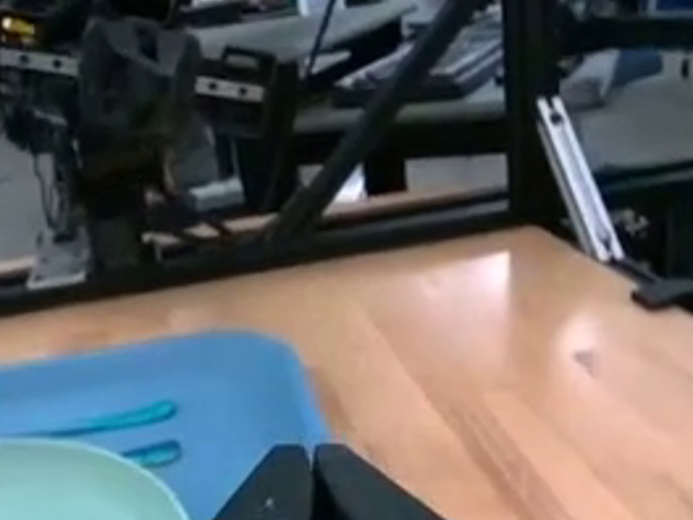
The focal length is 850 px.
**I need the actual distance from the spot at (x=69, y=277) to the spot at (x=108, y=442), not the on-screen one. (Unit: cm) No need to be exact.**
27

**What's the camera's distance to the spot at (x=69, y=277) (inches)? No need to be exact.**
28

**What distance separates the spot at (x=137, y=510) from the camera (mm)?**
353

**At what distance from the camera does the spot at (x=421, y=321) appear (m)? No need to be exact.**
0.59

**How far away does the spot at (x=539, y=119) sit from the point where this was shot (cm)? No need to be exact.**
74

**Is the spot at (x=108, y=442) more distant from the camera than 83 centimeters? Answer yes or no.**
no

